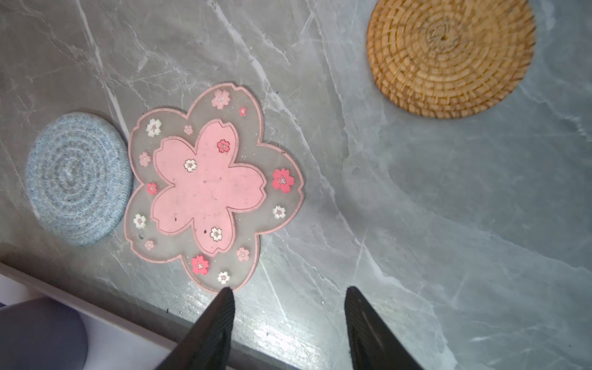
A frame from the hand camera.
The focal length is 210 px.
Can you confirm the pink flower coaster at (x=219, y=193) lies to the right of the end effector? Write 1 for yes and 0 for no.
0
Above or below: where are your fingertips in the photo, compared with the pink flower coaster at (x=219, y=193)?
below
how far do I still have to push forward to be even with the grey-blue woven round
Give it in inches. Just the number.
4.2
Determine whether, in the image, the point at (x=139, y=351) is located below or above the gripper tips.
below
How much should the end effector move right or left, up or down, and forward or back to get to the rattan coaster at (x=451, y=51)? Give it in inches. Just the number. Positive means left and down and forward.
[-4.5, -3.8, 4.0]
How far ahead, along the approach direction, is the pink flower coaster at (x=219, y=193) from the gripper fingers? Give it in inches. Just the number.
3.3
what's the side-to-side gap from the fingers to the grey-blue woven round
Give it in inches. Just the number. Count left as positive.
7.2
